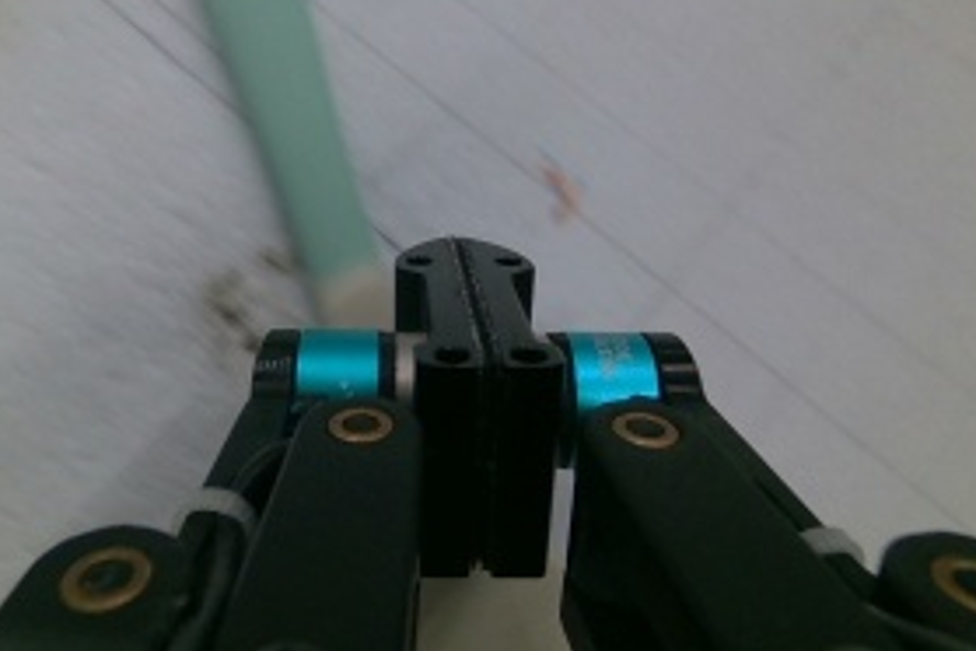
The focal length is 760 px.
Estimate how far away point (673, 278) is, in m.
0.125
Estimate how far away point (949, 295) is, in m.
0.127
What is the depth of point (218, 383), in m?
0.113
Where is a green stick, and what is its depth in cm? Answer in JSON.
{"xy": [278, 75], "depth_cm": 13.2}
